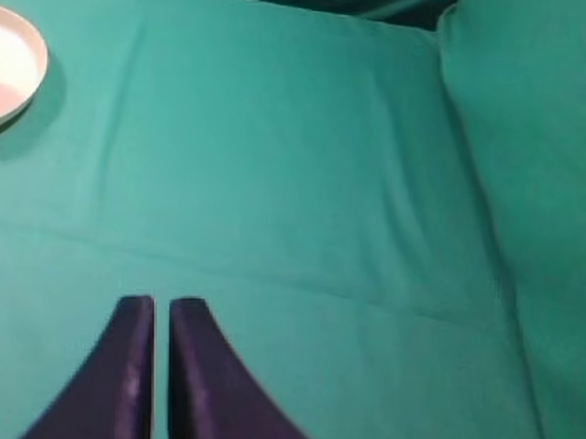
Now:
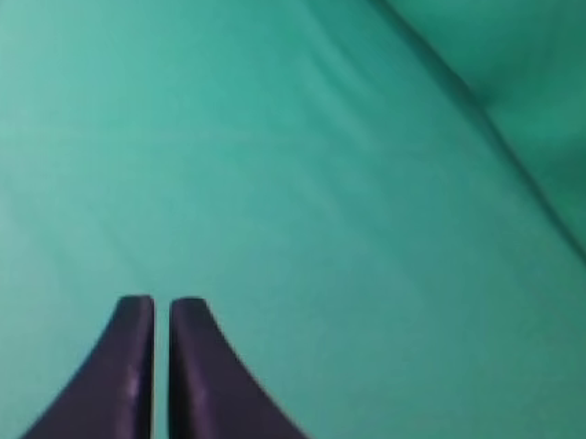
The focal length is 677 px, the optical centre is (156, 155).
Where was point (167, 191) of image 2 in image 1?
[238, 326]
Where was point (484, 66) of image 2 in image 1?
[520, 254]
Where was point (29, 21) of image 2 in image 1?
[151, 115]
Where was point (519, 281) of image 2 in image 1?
out of view
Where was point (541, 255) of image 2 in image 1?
[513, 438]
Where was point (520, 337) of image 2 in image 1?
out of view
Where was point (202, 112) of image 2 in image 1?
[278, 243]
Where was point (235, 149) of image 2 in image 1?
[298, 289]
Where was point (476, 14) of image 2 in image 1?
[523, 208]
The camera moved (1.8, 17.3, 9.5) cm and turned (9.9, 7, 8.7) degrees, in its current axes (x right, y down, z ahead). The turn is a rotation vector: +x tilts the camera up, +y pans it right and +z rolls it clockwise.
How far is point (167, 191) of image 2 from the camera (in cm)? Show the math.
Same point in image 1: (238, 326)
Lens distortion: small
Without the rotation = (238, 326) rotated by (-9.9, -7, -8.7) degrees = (193, 446)
Parallax in y = 446 - 191 = 255 px
Pixels from centre = 446 - 155 = 291 px
Depth = (focal length × move down - pixels from centre × move ahead) / parallax = (677 × 17.3 - 291 × 9.5) / 255 = (11712.1 - 2764.5) / 255 = 8947.6 / 255 = 35.1 cm
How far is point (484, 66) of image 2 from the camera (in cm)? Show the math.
Same point in image 1: (520, 254)
Lens distortion: small
Without the rotation = (520, 254) rotated by (-9.9, -7, -8.7) degrees = (448, 318)
Parallax in y = 318 - 66 = 252 px
Pixels from centre = 318 - 155 = 163 px
Depth = (focal length × move down - pixels from centre × move ahead) / parallax = (677 × 17.3 - 163 × 9.5) / 252 = (11712.1 - 1548.5) / 252 = 10163.6 / 252 = 40.3 cm
